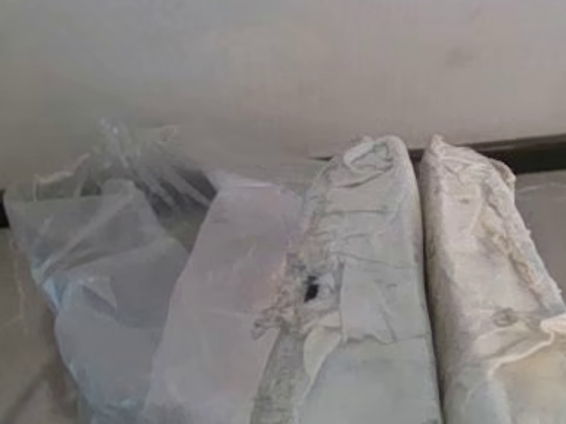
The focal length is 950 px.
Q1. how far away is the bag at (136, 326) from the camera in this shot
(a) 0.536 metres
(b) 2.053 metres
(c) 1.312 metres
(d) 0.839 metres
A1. a

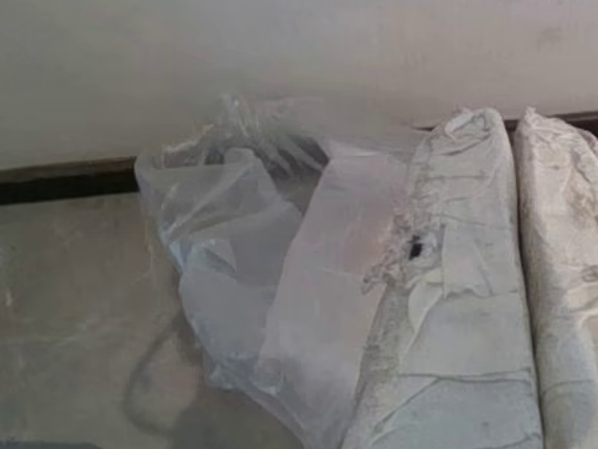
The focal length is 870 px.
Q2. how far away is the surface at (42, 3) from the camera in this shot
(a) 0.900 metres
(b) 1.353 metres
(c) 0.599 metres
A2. c

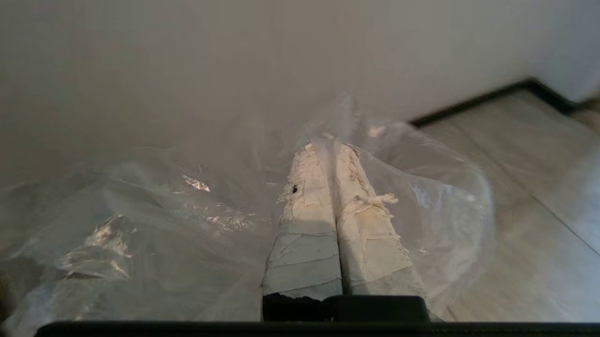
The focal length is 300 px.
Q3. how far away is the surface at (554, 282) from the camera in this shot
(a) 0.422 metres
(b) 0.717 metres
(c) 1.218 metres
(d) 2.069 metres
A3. b

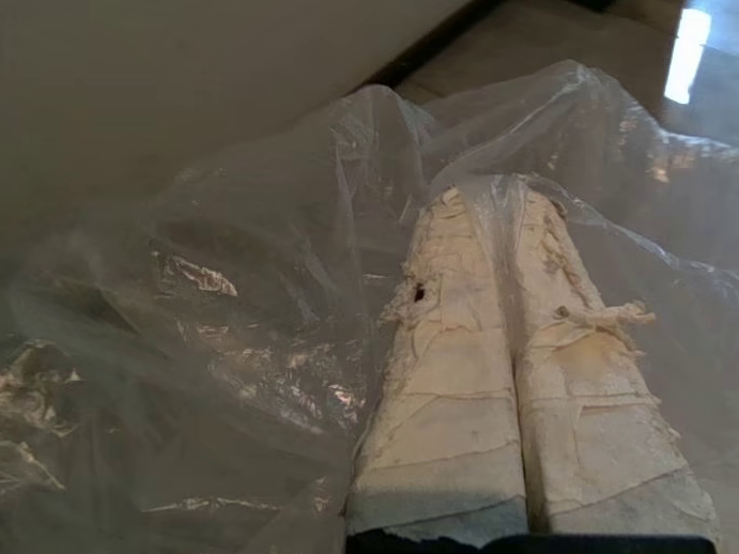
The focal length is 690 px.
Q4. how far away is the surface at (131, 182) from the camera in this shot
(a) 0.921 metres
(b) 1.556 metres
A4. a

